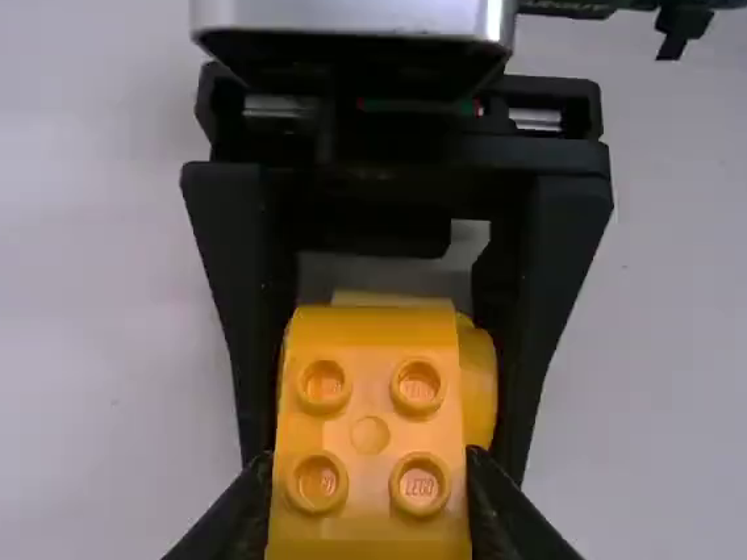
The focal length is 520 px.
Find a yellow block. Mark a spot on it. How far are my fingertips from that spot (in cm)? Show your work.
Where the fingertips would meet: at (370, 477), depth ≈ 9.5 cm
Yellow block: at (384, 401), depth ≈ 8.9 cm
Forward = object depth - fingertip depth = 8.9 - 9.5 = -0.6 cm
Right of the fingertips ≈ 0.2 cm
Down from the fingertips ≈ -1.5 cm
Total distance = √(forward² + right² + down²) = √((-0.6)² + 0.2² + (-1.5)²) = 1.6 cm
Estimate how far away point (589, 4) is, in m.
0.106
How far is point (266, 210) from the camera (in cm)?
12.0
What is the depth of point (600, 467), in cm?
15.1
